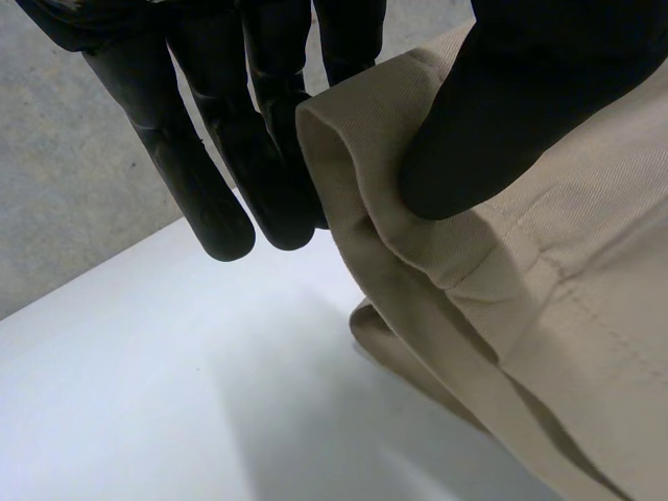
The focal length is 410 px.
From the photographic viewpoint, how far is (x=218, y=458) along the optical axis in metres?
0.229

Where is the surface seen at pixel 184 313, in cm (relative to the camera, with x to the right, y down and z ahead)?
(-14.1, 5.6, 38.3)

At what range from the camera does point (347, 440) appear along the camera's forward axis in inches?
8.14

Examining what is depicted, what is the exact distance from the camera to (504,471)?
169 mm

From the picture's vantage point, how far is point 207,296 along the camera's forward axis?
39.3cm

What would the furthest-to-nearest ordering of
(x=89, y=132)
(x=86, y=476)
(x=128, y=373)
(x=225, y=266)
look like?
(x=89, y=132), (x=225, y=266), (x=128, y=373), (x=86, y=476)

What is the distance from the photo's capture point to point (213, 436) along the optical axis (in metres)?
0.244

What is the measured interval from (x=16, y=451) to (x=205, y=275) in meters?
0.208

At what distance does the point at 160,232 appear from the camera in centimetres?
62.1

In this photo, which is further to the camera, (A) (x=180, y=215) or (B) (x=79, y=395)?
(A) (x=180, y=215)

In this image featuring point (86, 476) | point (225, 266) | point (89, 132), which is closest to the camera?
point (86, 476)

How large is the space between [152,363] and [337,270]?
0.169 metres

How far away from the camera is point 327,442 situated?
211mm

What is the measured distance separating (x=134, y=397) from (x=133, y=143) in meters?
0.401

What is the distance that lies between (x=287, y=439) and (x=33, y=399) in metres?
0.283

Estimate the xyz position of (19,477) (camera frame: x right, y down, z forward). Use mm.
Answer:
(-222, 157, 286)

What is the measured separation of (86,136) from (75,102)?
43 mm

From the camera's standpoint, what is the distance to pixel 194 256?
49.1cm

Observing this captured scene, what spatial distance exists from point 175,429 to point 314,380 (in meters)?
0.097

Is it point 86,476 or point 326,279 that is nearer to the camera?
point 86,476

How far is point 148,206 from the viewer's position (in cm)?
61.3

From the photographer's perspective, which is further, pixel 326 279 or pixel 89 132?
pixel 89 132

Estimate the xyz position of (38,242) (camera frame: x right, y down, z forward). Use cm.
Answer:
(-41.1, -1.6, 56.3)
